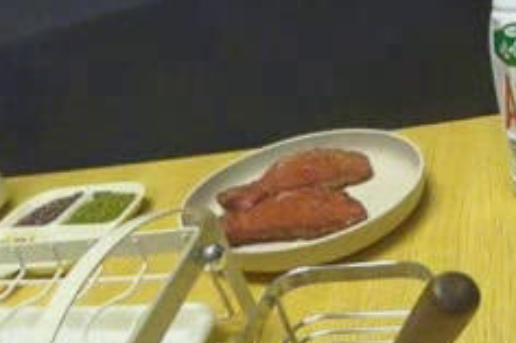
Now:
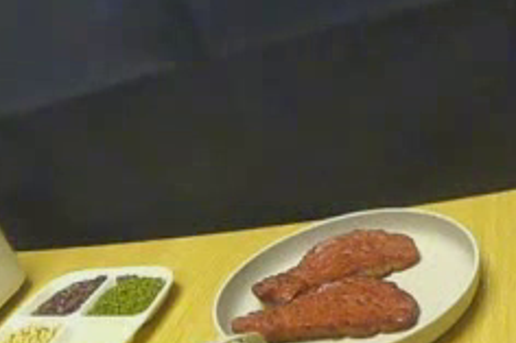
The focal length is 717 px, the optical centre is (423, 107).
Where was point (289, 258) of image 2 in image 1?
[252, 173]
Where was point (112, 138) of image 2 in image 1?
[95, 68]
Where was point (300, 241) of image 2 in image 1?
[262, 158]
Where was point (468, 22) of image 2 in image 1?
out of view
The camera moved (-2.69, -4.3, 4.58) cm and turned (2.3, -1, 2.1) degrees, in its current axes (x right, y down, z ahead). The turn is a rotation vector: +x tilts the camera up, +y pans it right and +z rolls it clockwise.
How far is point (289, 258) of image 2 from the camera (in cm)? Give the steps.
In image 1: (252, 173)
Lens distortion: too large to triangulate
Depth ≈ 55.7 cm
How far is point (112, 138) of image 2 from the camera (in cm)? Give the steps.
In image 1: (95, 68)
Lens distortion: too large to triangulate
Depth ≈ 68.6 cm
